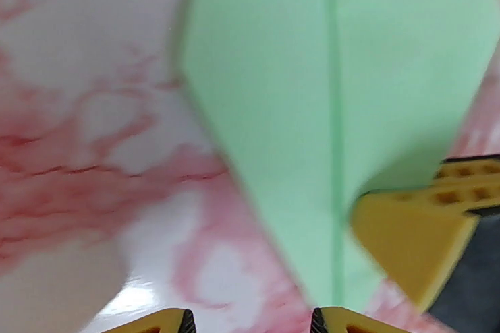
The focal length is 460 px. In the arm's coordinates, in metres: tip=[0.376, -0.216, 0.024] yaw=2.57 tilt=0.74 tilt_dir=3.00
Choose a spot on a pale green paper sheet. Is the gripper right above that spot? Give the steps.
Pale green paper sheet: pixel (332, 72)
Where the gripper would land: (174, 274)
Gap right in the picture ≈ 0.056 m
Gap up in the picture ≈ 0.047 m
Picture right, in the arm's axes = (cos(yaw), sin(yaw)) = (cos(2.57), sin(2.57)) = (-0.841, 0.541)
Picture up, in the arm's axes = (-sin(yaw), cos(yaw)) = (-0.541, -0.841)
Move = gap right × picture right + gap up × picture up = 0.056 × (-0.841, 0.541) + 0.047 × (-0.541, -0.841) = (-0.073, -0.009) m
New position = tip + move = (0.376, -0.216) + (-0.073, -0.009) = (0.303, -0.225) m
Distance to move = √((-0.073)² + (-0.009)²) = 0.074 m
Lined up (within 0.02 m)? 0.074 ≥ 0.02, so no
